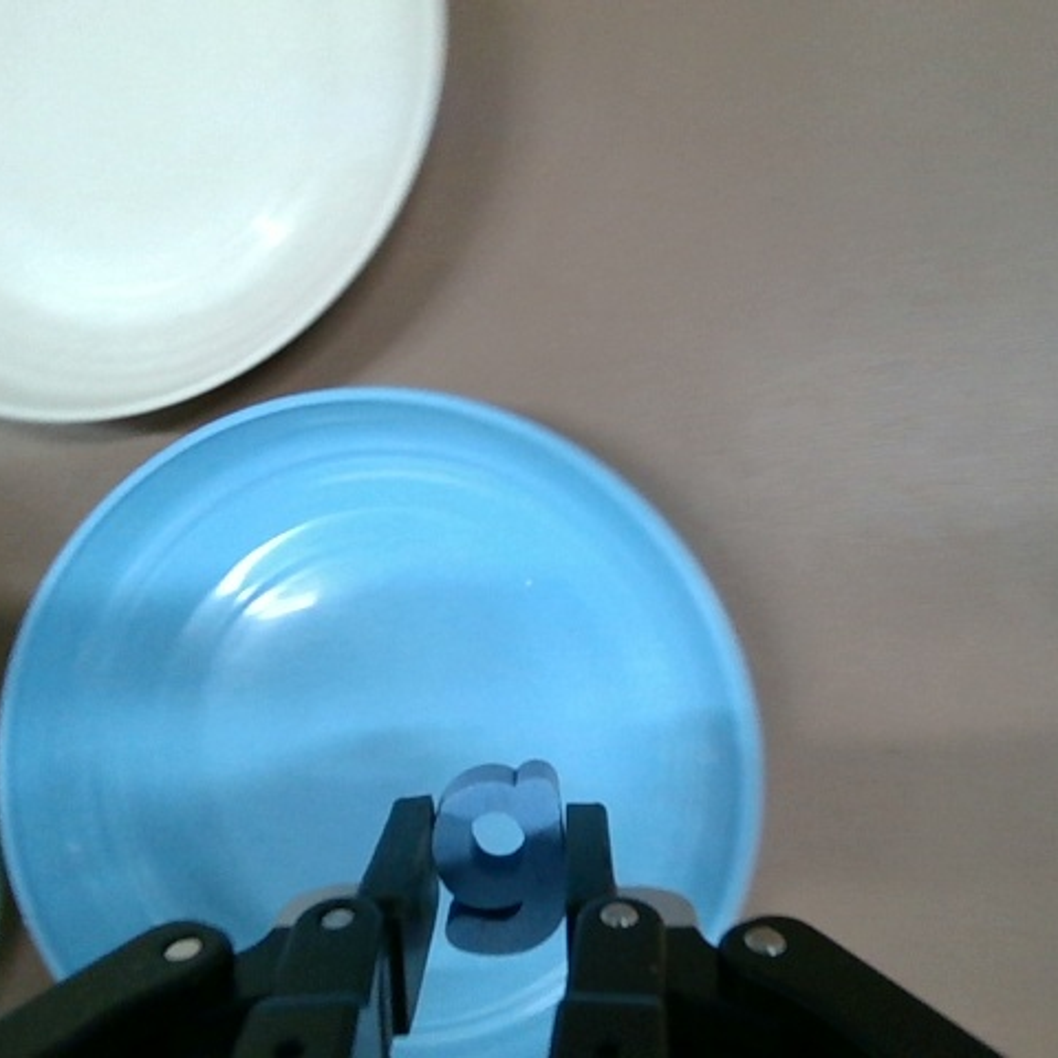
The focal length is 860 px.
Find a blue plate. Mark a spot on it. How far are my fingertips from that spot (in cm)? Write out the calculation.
Where the fingertips would meet: at (499, 843), depth ≈ 16.4 cm
Blue plate: at (353, 596), depth ≈ 24.4 cm
Ahead = object depth - fingertip depth = 24.4 - 16.4 = 8.0 cm
Right of the fingertips ≈ -4.7 cm
Down from the fingertips ≈ -4.2 cm
Straight-line distance = √(ahead² + right² + down²) = √(8.0² + (-4.7)² + (-4.2)²) = 10.2 cm
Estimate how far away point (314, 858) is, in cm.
24.5
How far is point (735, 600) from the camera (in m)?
0.24
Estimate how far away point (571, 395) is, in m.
0.24
